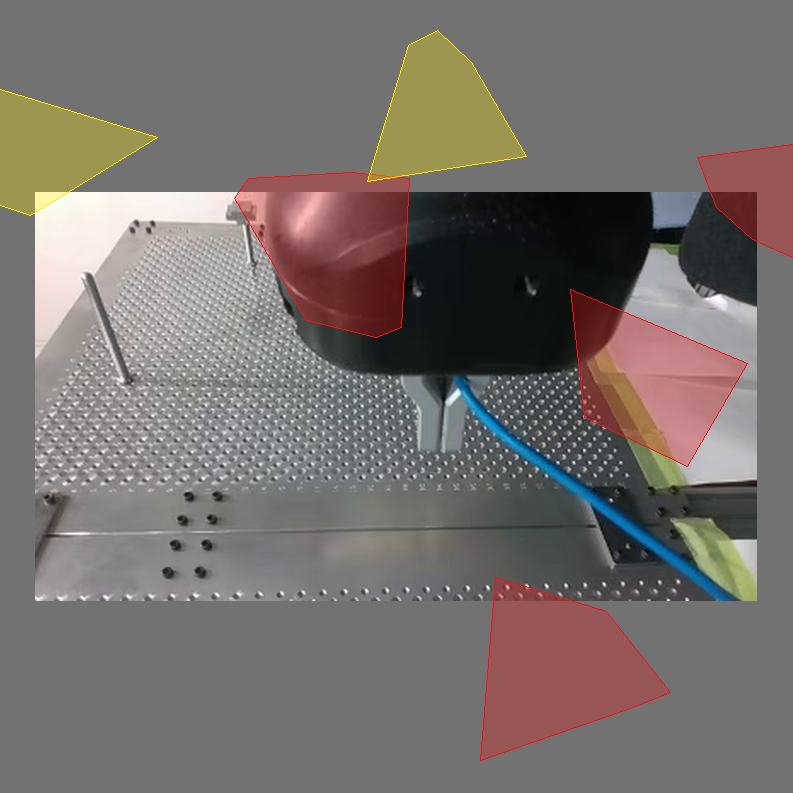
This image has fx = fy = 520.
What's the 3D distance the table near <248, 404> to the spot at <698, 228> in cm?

90.7 cm

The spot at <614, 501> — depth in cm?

59.7 cm

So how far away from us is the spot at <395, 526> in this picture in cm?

55.7 cm

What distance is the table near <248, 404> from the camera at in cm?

67.6 cm

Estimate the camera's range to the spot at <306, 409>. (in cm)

67.6 cm

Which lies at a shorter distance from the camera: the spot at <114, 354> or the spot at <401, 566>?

the spot at <401, 566>

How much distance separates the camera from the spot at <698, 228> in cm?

100.3 cm

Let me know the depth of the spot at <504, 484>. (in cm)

61.0 cm

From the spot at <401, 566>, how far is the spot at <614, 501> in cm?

26.1 cm

